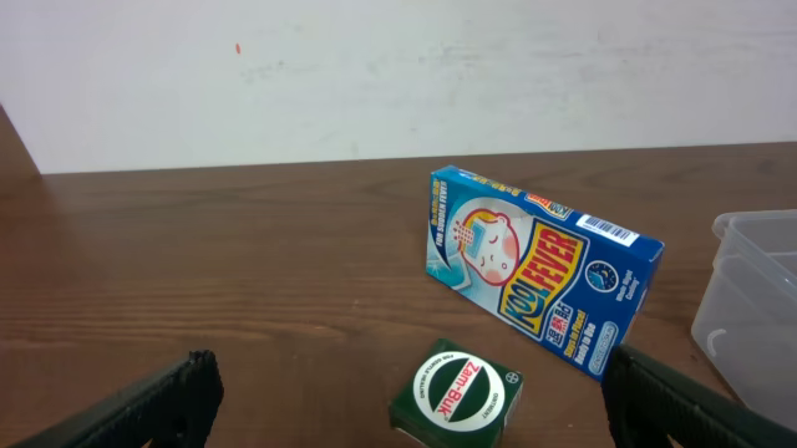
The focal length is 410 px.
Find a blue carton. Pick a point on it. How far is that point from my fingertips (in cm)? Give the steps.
Where the fingertips would meet: at (397, 368), depth ≈ 9.5 cm
Blue carton: at (541, 261), depth ≈ 28.3 cm
Ahead = object depth - fingertip depth = 28.3 - 9.5 = 18.8 cm
Right of the fingertips ≈ 9.9 cm
Down from the fingertips ≈ -0.8 cm
Distance = √(ahead² + right² + down²) = √(18.8² + 9.9² + (-0.8)²) = 21.3 cm
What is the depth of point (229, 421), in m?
0.263
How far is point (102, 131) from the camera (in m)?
0.580
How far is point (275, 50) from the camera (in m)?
0.517
